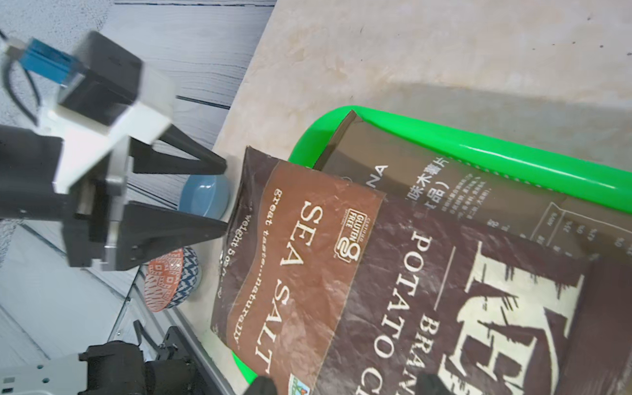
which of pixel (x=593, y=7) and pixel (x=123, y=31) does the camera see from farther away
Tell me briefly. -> Pixel (x=123, y=31) lies farther out.
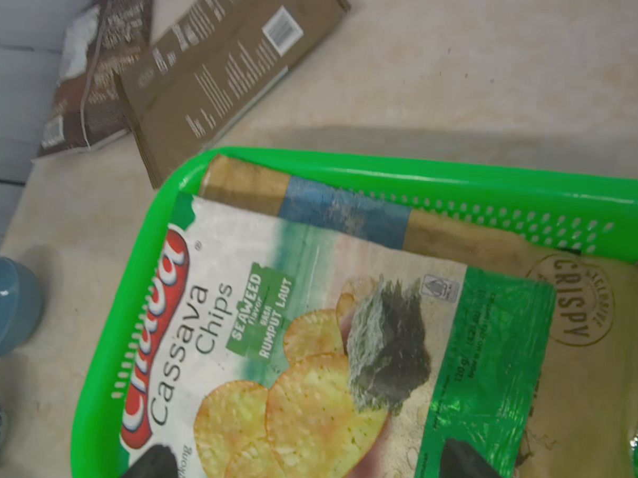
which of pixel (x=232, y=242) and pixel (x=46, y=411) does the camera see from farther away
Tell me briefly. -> Pixel (x=46, y=411) lies farther out.
